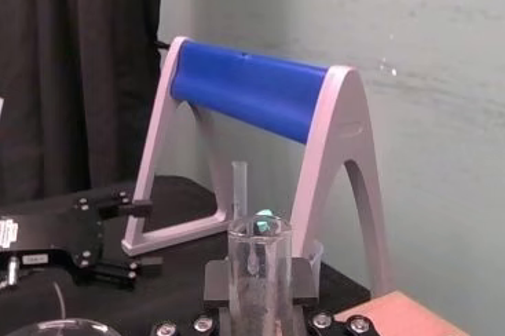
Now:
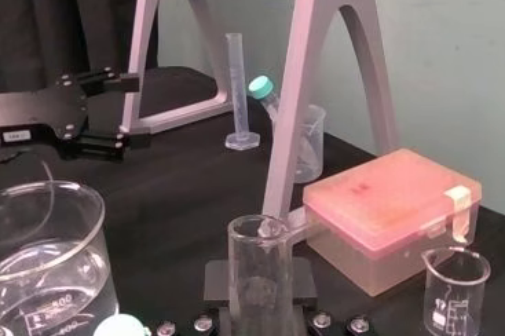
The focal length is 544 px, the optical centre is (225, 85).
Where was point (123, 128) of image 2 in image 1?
[126, 244]
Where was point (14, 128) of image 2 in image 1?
[33, 252]
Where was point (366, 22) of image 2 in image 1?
[366, 173]
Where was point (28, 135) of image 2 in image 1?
[46, 259]
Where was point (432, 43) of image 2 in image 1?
[421, 173]
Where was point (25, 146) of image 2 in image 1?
[40, 268]
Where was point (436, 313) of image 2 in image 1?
out of view
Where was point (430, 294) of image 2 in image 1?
out of view
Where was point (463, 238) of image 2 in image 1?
out of view
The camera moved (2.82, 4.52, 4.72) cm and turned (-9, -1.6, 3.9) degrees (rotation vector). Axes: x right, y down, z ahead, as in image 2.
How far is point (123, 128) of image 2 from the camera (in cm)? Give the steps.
Same point in image 1: (126, 244)
Lens distortion: small
Without the rotation = (126, 244) rotated by (9, 1.6, -3.9) degrees = (152, 160)
Parallax in y = 160 - 128 = 32 px
Pixels from centre = 160 - 85 = 75 px
Depth = (focal length · move down - pixels from centre · move ahead) / parallax = (544 · 4.52 - 75 · 4.72) / 32 = (2458.88 - 354) / 32 = 2104.88 / 32 = 65.8 cm
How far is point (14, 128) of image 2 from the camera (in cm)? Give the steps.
Same point in image 1: (33, 252)
Lens distortion: small
Without the rotation = (33, 252) rotated by (9, 1.6, -3.9) degrees = (65, 173)
Parallax in x = 65 - 14 = 51 px
Pixels from centre = 65 - 225 = -160 px
Depth = (focal length · move right - pixels from centre · move ahead) / parallax = (544 · 2.82 - (-160) · 4.72) / 51 = (1534.08 - (-755.2)) / 51 = 2289.28 / 51 = 44.9 cm
